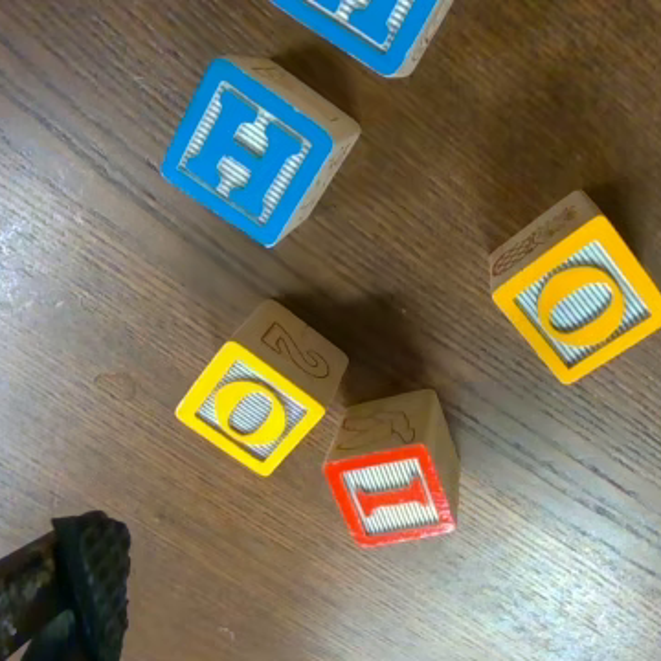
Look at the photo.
If you flipped this picture across its vertical axis, on which side of the red-faced cube at <393, 465> would the yellow-faced cube at <577, 296> be: right or left?
(1) right
(2) left
-> (2) left
Tearing strips off a print of this image starting at its bottom, which of the red-faced cube at <393, 465> or the yellow-faced cube at <577, 296> is torn away first?
(1) the red-faced cube
(2) the yellow-faced cube
-> (1) the red-faced cube
If the yellow-faced cube at <577, 296> were nudged slightly to the right in the image, would the gap between it and the red-faced cube at <393, 465> in the photo shrink?
(1) no
(2) yes
-> (1) no
